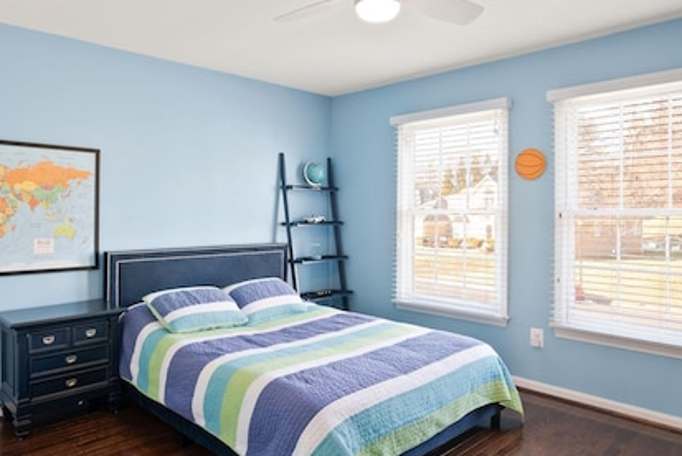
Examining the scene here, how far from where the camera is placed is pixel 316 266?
17.0 ft

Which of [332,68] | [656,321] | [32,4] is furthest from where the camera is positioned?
[332,68]

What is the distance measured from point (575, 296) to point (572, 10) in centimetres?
189

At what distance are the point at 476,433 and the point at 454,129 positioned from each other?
2380mm

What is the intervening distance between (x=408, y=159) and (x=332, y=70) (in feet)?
3.45

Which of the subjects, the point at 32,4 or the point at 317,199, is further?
the point at 317,199

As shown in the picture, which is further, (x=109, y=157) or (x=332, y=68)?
(x=332, y=68)

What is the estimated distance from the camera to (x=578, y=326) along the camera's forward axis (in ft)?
12.2

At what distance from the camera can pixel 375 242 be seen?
196 inches

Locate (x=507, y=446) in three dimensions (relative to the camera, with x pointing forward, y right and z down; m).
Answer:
(3.06, 0.94, 1.24)

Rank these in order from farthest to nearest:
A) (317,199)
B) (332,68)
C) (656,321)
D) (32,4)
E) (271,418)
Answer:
(317,199), (332,68), (656,321), (32,4), (271,418)

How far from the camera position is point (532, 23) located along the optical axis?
3.36m

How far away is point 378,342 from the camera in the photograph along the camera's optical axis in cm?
321

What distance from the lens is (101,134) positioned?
11.9ft

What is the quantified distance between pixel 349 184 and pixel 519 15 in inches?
92.9

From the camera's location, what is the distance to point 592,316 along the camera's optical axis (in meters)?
3.72

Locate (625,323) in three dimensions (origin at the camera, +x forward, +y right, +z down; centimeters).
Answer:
(359, 186, 62)

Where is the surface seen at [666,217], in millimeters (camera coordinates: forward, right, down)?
(3410, 2027, -71)

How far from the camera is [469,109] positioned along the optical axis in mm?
4211

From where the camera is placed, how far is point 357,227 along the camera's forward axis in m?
5.12

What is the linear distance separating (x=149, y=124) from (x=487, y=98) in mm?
2635

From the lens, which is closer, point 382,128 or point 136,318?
point 136,318

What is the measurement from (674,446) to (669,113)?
6.48 ft
